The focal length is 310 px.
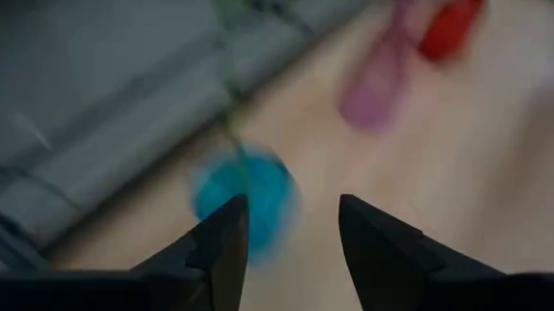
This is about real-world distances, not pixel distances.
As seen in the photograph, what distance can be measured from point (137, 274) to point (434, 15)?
0.451 meters

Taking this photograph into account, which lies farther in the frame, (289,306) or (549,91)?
(549,91)

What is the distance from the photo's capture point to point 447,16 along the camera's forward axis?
0.381 metres

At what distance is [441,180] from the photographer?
318 millimetres

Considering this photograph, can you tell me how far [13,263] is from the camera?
25.1 cm

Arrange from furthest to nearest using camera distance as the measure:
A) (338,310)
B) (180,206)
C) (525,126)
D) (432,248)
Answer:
(525,126)
(180,206)
(338,310)
(432,248)

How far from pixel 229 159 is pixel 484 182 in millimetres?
262

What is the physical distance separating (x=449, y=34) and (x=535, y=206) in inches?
8.66

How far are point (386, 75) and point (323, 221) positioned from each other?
0.161 metres

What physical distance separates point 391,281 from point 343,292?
207 mm

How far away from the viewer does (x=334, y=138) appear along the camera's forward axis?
0.343 meters

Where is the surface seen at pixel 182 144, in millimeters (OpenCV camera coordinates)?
(-100, -12, 328)

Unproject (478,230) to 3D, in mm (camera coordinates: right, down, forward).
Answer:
(185, 69, 290)

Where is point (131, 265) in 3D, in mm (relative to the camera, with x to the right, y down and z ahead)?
(-123, 93, 260)

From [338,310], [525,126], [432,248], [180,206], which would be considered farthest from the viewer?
[525,126]

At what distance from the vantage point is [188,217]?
0.943 ft

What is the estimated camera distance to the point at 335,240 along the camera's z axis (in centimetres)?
28.2

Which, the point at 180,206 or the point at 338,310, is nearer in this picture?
the point at 338,310

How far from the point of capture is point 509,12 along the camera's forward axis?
48.3cm

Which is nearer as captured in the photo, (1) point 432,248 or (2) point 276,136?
(1) point 432,248

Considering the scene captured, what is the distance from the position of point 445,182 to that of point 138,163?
1.011ft

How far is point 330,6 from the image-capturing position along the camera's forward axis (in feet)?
1.571

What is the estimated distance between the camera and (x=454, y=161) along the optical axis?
1.085ft
